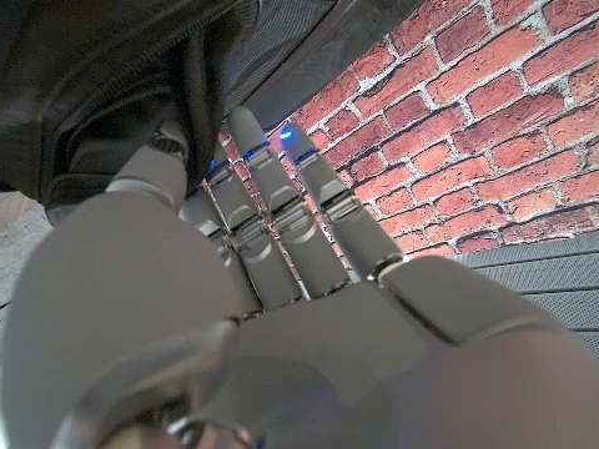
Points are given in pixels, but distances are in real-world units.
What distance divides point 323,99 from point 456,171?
37.7cm

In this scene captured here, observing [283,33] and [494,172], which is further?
[494,172]

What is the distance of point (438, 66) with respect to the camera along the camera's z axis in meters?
0.662

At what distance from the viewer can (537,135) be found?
689mm

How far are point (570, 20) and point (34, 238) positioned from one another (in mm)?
1252

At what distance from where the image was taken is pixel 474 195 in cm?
79.8

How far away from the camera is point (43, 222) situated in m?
0.681

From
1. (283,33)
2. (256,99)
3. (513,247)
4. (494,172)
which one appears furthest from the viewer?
(513,247)

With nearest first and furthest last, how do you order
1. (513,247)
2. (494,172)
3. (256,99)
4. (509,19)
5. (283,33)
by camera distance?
(283,33), (256,99), (509,19), (494,172), (513,247)

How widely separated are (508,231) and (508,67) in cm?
37.9

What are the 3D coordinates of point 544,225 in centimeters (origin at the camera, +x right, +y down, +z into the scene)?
(58.6, 0.3, 78.6)

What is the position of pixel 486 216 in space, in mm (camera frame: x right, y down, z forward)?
(479, -18, 821)

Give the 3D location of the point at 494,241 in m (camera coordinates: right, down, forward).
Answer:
(0.516, 0.044, 0.848)

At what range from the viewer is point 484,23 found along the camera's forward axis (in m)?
0.605

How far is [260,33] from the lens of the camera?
21.6cm

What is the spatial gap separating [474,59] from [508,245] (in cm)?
45.9

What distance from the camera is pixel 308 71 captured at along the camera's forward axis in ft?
1.225

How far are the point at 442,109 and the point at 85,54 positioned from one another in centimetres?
75.8

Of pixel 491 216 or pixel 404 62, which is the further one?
pixel 491 216

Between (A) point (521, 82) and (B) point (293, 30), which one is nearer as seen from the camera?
(B) point (293, 30)

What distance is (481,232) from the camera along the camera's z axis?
85.0 centimetres

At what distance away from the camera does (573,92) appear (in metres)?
0.634

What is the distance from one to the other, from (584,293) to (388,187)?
0.541m
